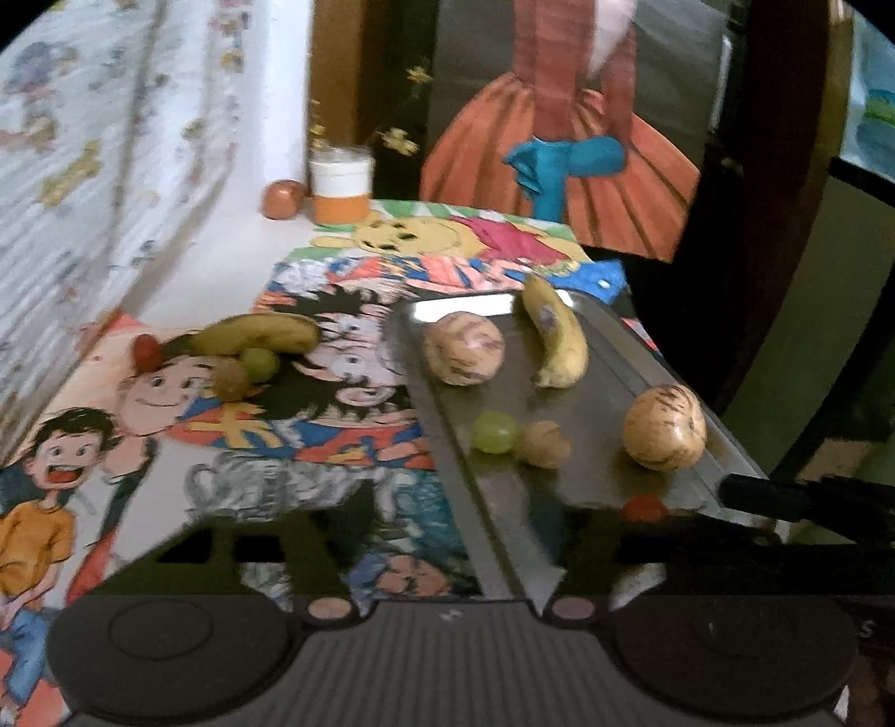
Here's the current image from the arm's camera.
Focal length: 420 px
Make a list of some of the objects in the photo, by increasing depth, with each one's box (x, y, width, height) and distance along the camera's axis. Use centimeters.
- striped round fruit: [623, 385, 84, 86]; 21.0 cm
- metal tray: [386, 291, 374, 319]; 22.0 cm
- brown round nut: [516, 421, 56, 48]; 22.3 cm
- green grape: [472, 411, 47, 44]; 23.4 cm
- brown round nut: [211, 358, 41, 44]; 23.9 cm
- red cherry tomato: [131, 333, 33, 41]; 25.5 cm
- green grape: [240, 348, 40, 36]; 26.0 cm
- striped round fruit: [423, 311, 82, 75]; 26.0 cm
- yellow banana: [190, 313, 131, 43]; 27.9 cm
- yellow banana: [521, 275, 67, 114]; 29.0 cm
- orange and white cup: [309, 147, 65, 78]; 48.6 cm

